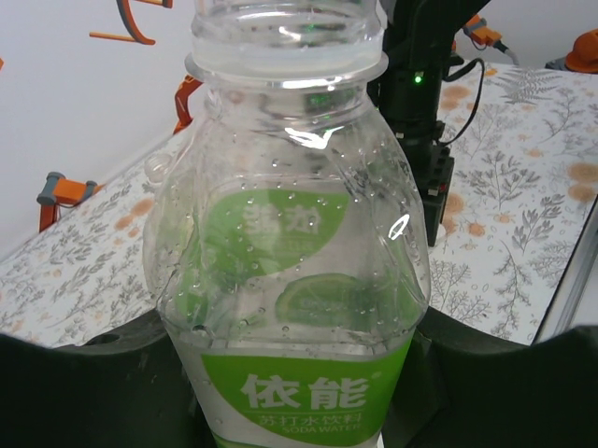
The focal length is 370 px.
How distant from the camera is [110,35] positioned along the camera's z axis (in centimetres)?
64.6

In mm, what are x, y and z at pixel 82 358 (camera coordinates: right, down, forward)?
(-28, 18, 47)

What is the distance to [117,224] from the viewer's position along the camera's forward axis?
2.003ft

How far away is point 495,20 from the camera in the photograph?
0.714 m

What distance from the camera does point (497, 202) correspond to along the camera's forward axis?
0.474 metres

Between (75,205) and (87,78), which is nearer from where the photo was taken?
(87,78)

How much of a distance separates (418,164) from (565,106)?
1.254ft

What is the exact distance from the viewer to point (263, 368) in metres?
0.080

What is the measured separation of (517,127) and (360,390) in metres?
0.612

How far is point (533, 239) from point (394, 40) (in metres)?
0.290

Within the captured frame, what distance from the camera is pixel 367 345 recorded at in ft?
0.261

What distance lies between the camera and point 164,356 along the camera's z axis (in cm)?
7.3

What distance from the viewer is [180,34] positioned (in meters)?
0.742

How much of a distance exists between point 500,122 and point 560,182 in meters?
0.150

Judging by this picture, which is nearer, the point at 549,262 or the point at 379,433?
the point at 379,433

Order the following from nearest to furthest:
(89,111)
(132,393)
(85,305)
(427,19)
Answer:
(132,393)
(427,19)
(85,305)
(89,111)

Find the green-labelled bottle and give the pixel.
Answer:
[294,280]

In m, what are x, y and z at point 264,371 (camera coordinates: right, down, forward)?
(-0.007, 0.032, 0.080)
